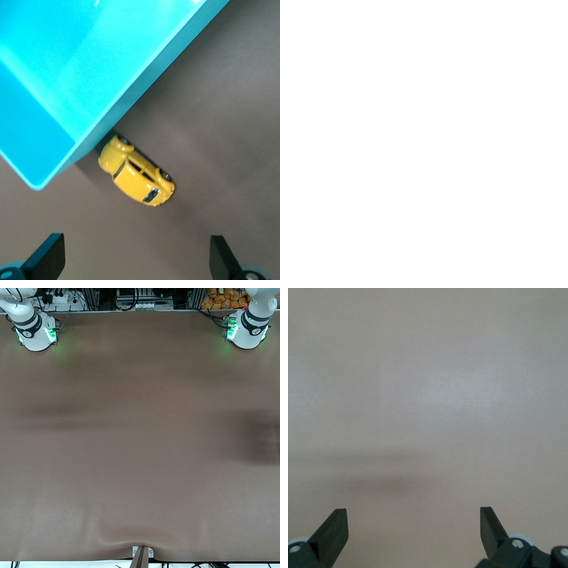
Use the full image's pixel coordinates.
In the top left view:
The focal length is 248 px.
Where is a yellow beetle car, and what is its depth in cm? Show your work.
Pixel: (136, 178)
Opposite edges: (103, 147), (166, 200)
Size in pixels = √((166 − 103)² + (200 − 147)²) = 82 px
Physical size ≈ 10.5 cm
Distance from the camera = focal length × physical size / size in pixels = 248 × 10.5 / 82 = 31.8 cm
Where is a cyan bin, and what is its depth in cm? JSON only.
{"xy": [63, 83], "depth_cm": 32.5}
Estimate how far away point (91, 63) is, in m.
0.305
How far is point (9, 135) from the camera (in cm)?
27.7
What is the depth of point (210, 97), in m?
0.274
